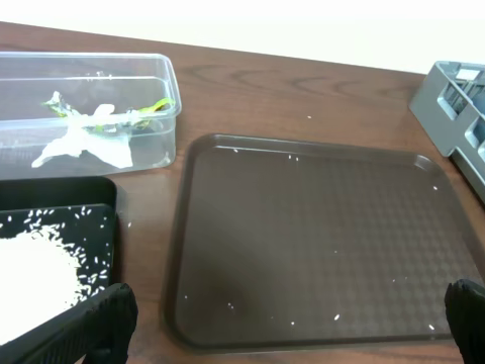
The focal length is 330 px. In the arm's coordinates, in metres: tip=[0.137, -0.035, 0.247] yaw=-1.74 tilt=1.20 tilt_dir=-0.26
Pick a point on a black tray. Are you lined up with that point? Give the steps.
Black tray: at (324, 244)
Spot straight below the gripper: below the picture
Offset right in the picture ≈ 0.101 m
Offset up in the picture ≈ 0.184 m
Picture right, in the arm's axes = (cos(yaw), sin(yaw)) = (cos(-1.74), sin(-1.74)) = (-0.168, -0.986)
Picture up, in the arm's axes = (-sin(yaw), cos(yaw)) = (0.986, -0.168)
Move = offset right · picture right + offset up · picture up = 0.101 · (-0.168, -0.986) + 0.184 · (0.986, -0.168) = (0.164, -0.130) m
Goal = tip + move = (0.137, -0.035) + (0.164, -0.130) = (0.301, -0.165) m
Distance to move = √(0.164² + (-0.130)²) = 0.209 m
Lined up (within 0.02 m)? 0.209 ≥ 0.02, so no
